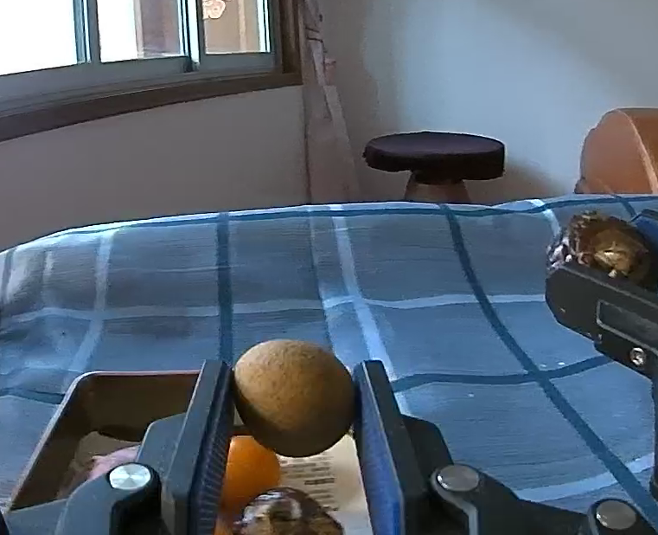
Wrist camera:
Prompt: depth of the point at (141, 99)
In meters, please. No need to be exact.
Response: ~1.5 m

Prompt: Please report the distance between the lens and the point at (522, 48). In meters, please. No need to be exact.
Response: ~2.3 m

Prompt: Find the depth of the point at (654, 155). In meters, please. No need to be exact.
Response: ~1.2 m

Prompt: depth of the point at (132, 87)
In meters, please. No need to be exact.
Response: ~1.5 m

